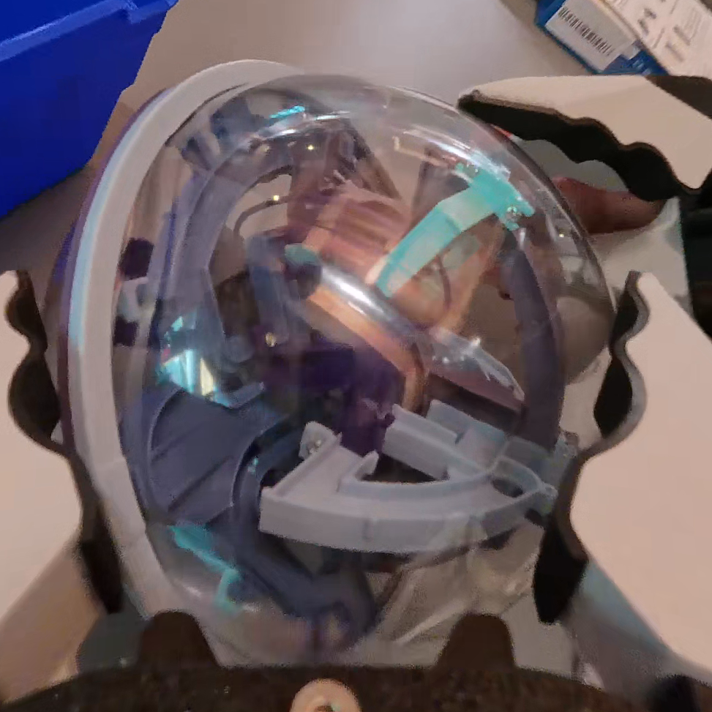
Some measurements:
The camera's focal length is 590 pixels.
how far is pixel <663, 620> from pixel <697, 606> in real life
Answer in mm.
Approx. 5 millimetres.
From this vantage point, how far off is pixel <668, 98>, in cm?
Approx. 17.6 centimetres.
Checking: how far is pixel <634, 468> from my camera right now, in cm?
Approx. 8.2 centimetres.
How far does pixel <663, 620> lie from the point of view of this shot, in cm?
Approx. 6.5 centimetres.
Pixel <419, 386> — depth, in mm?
Approx. 117 millimetres.
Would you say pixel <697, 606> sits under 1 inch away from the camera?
No.
